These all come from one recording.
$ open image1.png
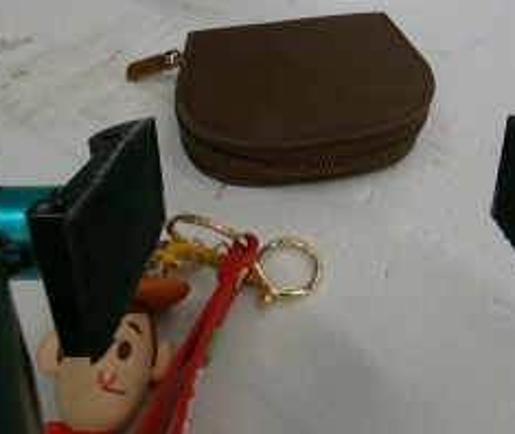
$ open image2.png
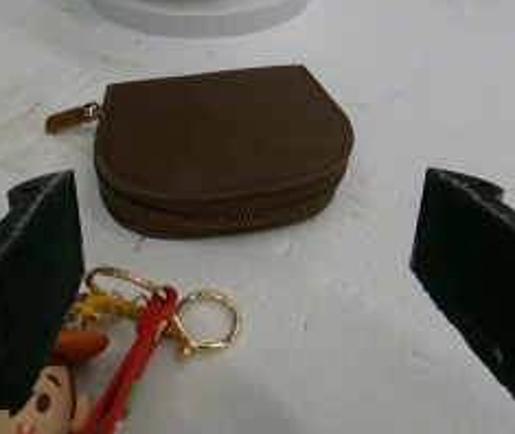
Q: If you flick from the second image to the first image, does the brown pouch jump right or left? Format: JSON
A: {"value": "right"}
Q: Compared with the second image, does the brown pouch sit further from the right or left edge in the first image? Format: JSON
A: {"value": "left"}
